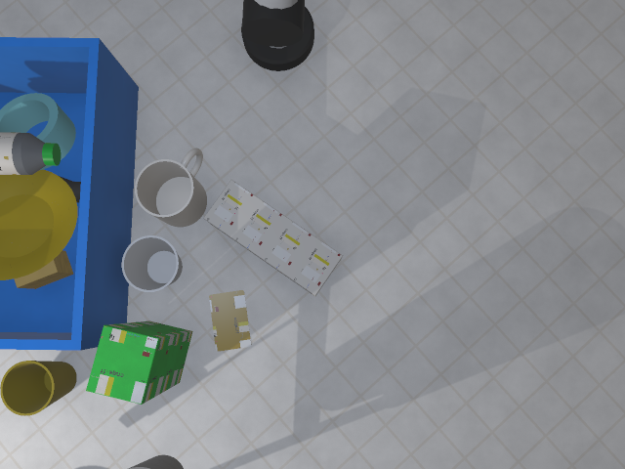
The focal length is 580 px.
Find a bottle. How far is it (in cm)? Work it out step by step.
Location: (25, 153)
Edge pixels: (30, 133), (30, 174)
Size in pixels = 174 − 133 = 41 px
Actual size ≈ 5.3 cm
Depth = focal length × actual size ÷ size in pixels = 580 × 5.3 ÷ 41 = 75.0 cm
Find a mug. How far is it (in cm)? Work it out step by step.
Location: (172, 191)
Edge pixels: (135, 192), (202, 186)
Size in pixels = √((202 − 135)² + (192 − 186)²) = 67 px
Actual size ≈ 9.4 cm
Depth = focal length × actual size ÷ size in pixels = 580 × 9.4 ÷ 67 = 81.4 cm
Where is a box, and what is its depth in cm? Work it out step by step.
Location: (272, 237)
Edge pixels: (217, 198), (329, 276)
Size in pixels = √((329 − 217)² + (276 − 198)²) = 136 px
Actual size ≈ 19.5 cm
Depth = focal length × actual size ÷ size in pixels = 580 × 19.5 ÷ 136 = 83.2 cm
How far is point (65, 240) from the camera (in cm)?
79.1
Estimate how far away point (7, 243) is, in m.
0.80
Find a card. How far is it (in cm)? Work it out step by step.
Location: (229, 320)
Edge pixels: (226, 292), (233, 348)
Size in pixels = √((233 − 226)² + (348 − 292)²) = 56 px
Actual size ≈ 8.5 cm
Depth = focal length × actual size ÷ size in pixels = 580 × 8.5 ÷ 56 = 88.0 cm
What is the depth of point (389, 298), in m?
0.88
